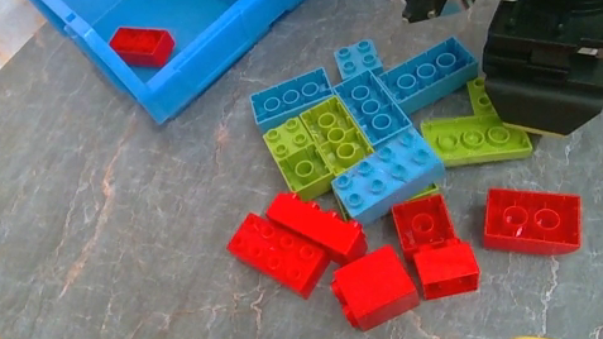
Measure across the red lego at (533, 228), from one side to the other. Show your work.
True span ≈ 3.6 cm
Edge pixels: (531, 254), (536, 192)
Apparent span = √((536 − 531)² + (254 − 192)²) = 62 px
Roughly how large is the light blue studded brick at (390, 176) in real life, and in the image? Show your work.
True span ≈ 6.6 cm
Edge pixels: (343, 208), (432, 149)
Apparent span = √((432 − 343)² + (208 − 149)²) = 107 px
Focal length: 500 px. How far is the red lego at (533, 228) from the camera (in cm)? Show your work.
Distance from the camera = focal length × true span / apparent span = 500 × 3.6 / 62 = 29.0 cm
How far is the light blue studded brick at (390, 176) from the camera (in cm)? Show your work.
Distance from the camera = focal length × true span / apparent span = 500 × 6.6 / 107 = 30.8 cm
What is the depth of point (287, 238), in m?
0.33
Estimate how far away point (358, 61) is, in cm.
38.8
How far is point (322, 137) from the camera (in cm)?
37.1
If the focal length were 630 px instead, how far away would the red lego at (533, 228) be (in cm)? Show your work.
Distance from the camera = focal length × true span / apparent span = 630 × 3.6 / 62 = 36.6 cm
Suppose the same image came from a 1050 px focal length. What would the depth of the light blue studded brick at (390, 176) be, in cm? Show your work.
Distance from the camera = focal length × true span / apparent span = 1050 × 6.6 / 107 = 64.8 cm
